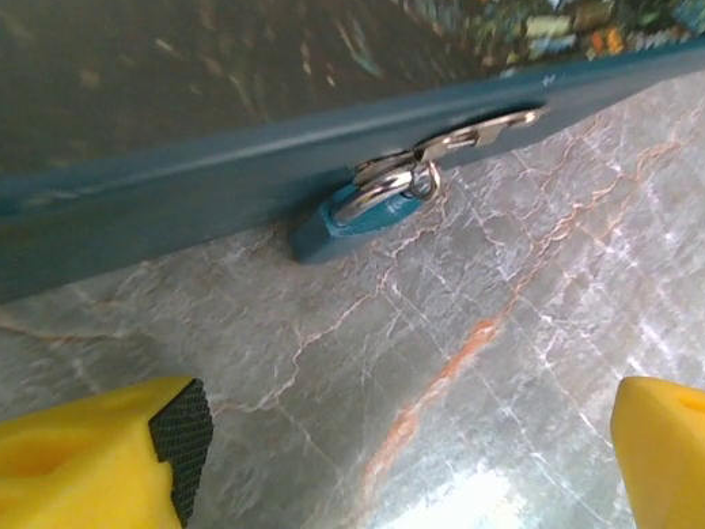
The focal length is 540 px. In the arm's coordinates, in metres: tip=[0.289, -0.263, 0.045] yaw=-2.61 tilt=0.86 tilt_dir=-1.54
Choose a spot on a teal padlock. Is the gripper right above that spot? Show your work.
Teal padlock: pixel (376, 203)
Where the gripper would land: (338, 392)
Gap right in the picture ≈ -0.008 m, ignoring height (the point only appears right of the landing spot because of the viewpoint)
Gap up in the picture ≈ 0.035 m
Picture right, in the arm's axes = (cos(yaw), sin(yaw)) = (cos(-2.61), sin(-2.61)) = (-0.862, -0.507)
Picture up, in the arm's axes = (-sin(yaw), cos(yaw)) = (0.507, -0.862)
Move = gap right × picture right + gap up × picture up = -0.008 × (-0.862, -0.507) + 0.035 × (0.507, -0.862) = (0.025, -0.026) m
Goal = tip + move = (0.289, -0.263) + (0.025, -0.026) = (0.314, -0.289) m
Distance to move = √(0.025² + (-0.026)²) = 0.036 m
Lined up (within 0.02 m)? 0.036 ≥ 0.02, so no
